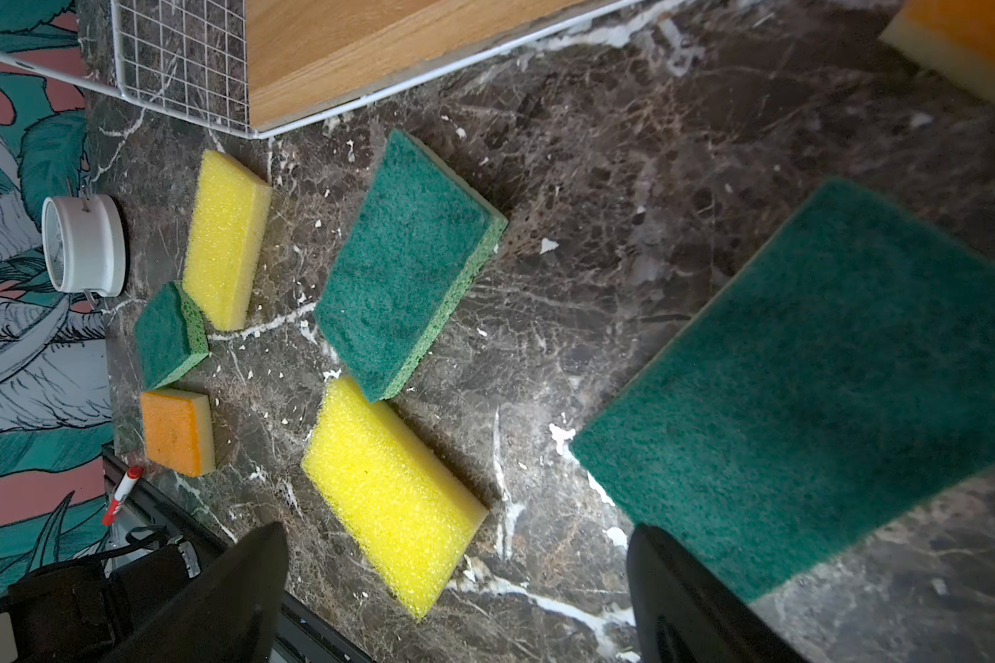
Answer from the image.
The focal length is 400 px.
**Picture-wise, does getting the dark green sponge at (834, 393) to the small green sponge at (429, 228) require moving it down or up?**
up

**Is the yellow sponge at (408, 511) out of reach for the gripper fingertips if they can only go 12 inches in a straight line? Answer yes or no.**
No.

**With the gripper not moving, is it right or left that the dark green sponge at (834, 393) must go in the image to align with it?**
left

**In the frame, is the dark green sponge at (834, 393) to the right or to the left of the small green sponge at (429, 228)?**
right

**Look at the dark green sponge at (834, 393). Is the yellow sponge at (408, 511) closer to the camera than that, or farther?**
farther

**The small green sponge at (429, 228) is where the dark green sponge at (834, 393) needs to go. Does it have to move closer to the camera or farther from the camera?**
farther

